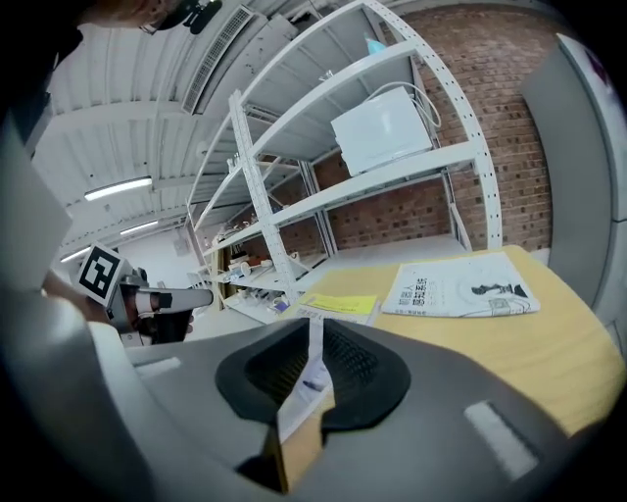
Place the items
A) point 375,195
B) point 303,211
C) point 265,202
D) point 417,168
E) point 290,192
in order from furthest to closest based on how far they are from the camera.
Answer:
point 290,192, point 375,195, point 265,202, point 303,211, point 417,168

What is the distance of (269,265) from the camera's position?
1545 mm

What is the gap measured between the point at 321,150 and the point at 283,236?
3.429 ft

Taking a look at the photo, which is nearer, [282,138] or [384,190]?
[282,138]

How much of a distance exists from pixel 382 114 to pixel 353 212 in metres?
0.832

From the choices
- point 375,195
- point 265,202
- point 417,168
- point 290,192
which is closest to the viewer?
point 417,168

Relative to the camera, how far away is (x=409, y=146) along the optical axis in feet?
1.193

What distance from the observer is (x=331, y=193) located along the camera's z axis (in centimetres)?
54.7

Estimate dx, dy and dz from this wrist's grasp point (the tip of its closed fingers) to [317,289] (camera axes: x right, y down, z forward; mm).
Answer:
(6, 82, 331)

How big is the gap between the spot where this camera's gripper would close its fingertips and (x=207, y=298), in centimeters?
15.4

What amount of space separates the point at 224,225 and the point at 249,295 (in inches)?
43.05

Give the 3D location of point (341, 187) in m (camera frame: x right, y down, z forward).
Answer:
(0.085, -0.212, 0.517)

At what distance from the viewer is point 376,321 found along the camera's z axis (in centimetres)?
23.3

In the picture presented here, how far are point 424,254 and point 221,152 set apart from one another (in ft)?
5.782

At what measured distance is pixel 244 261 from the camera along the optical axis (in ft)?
6.535

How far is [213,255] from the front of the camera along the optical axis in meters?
2.388

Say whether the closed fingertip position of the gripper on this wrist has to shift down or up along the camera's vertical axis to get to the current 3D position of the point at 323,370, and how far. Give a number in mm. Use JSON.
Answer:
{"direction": "down", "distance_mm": 128}

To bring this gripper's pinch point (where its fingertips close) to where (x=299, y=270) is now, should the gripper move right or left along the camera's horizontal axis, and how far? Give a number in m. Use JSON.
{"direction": "left", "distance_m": 0.122}

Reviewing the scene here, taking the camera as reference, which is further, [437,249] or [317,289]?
[437,249]

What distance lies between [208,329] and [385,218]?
8.209ft

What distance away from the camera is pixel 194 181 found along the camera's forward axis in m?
2.630

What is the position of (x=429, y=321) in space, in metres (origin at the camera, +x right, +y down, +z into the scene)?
(0.172, 0.117, 0.182)

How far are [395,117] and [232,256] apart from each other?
2374mm

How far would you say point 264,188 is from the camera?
2.565 ft

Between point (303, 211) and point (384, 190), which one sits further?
point (384, 190)

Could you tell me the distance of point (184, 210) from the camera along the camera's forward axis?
152.64 inches

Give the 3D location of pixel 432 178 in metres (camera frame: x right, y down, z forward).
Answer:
(0.757, -0.440, 0.784)
